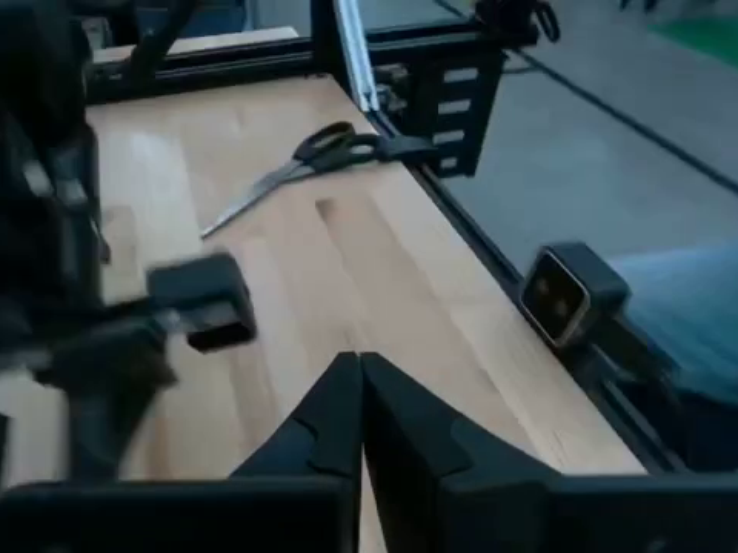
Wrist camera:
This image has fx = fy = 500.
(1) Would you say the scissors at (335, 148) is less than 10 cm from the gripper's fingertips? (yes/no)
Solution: no
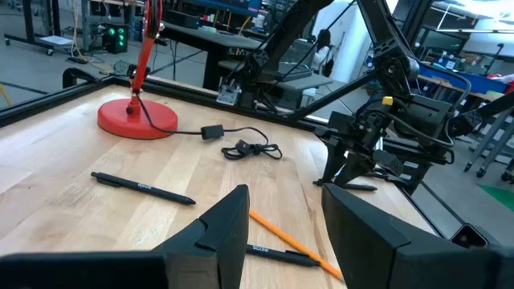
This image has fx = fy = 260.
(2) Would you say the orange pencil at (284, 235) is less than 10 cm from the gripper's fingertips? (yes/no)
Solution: no
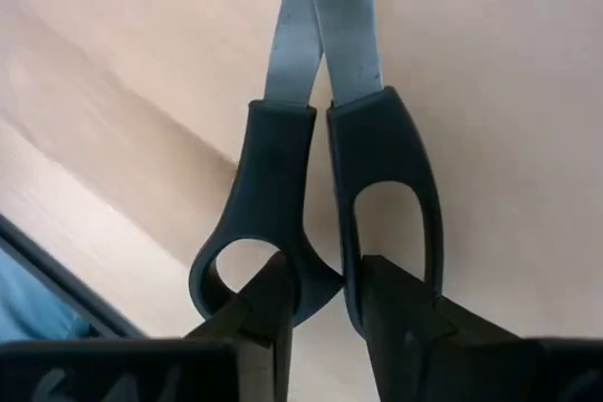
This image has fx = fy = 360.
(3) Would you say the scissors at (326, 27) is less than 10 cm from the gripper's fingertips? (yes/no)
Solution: yes
